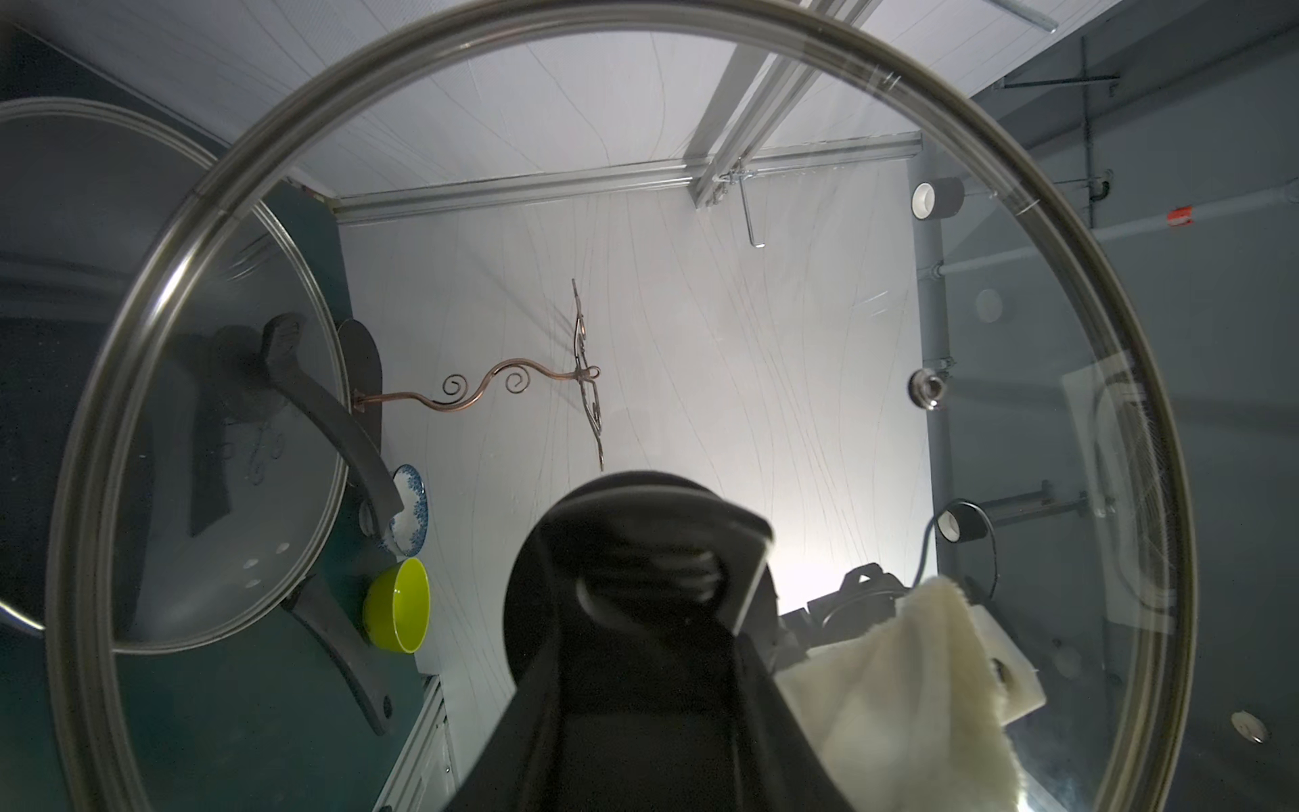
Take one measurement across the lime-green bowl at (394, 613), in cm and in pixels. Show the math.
Real span ≈ 9.3 cm
Edges: (364, 601), (430, 607)
Span in pixels = sqrt((430 - 364)^2 + (607 - 601)^2) = 66 px
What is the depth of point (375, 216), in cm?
67.1
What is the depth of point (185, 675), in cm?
33.8
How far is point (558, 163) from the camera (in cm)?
66.0
